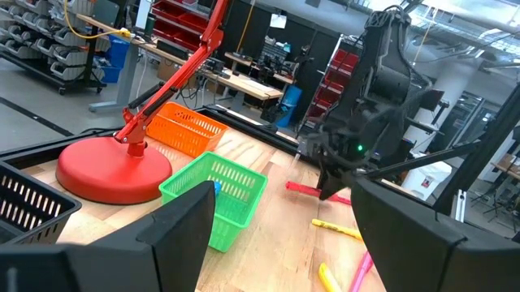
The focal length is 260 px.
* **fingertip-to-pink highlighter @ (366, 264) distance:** 37.3 cm.
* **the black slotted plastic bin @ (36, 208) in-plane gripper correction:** 22.6 cm to the left, 8.3 cm down.
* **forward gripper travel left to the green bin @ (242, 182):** 29.7 cm.
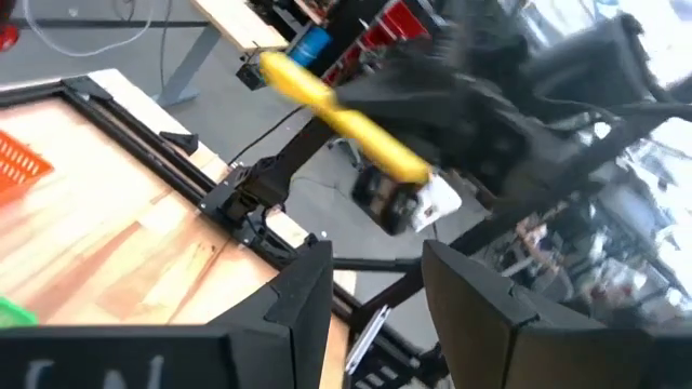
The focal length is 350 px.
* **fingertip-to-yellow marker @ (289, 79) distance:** 13.6 cm.
